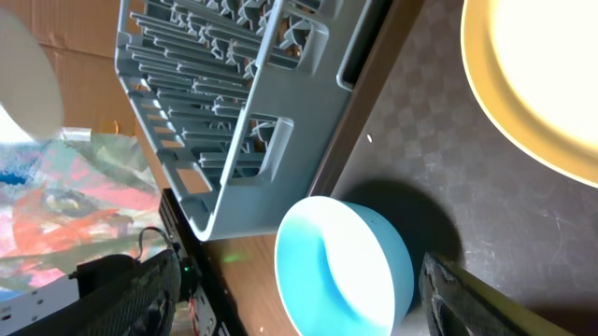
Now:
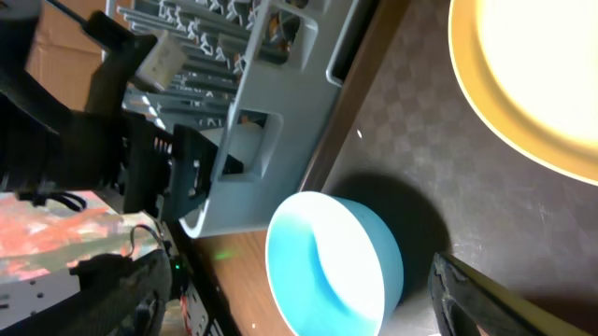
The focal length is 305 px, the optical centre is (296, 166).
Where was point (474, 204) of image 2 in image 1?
[486, 211]
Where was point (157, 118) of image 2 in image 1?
[168, 121]
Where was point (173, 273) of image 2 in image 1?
[182, 275]
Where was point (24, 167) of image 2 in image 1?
moved
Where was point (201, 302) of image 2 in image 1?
[209, 305]
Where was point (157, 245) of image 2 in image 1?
[166, 247]
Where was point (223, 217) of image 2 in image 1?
[233, 221]
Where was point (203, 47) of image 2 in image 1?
[213, 51]
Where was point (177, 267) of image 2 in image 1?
[186, 269]
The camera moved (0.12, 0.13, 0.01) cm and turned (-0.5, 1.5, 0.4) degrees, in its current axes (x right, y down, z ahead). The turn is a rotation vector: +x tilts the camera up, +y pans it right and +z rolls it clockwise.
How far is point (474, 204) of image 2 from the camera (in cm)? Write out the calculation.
Same point in image 1: (486, 211)
Lens distortion: small
With the camera's turn undone = (486, 211) rotated by (0.5, -1.5, -0.4) degrees = (475, 206)
Shift in y = 206 - 204 = 2 px, too small to triangulate
Depth by eye ≈ 18.5 cm
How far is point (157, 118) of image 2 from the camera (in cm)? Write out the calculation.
Same point in image 1: (168, 121)
Lens distortion: small
With the camera's turn undone = (168, 121) rotated by (0.5, -1.5, -0.4) degrees = (158, 119)
Shift in x = 158 - 157 = 1 px, too small to triangulate
Depth by eye ≈ 42.5 cm
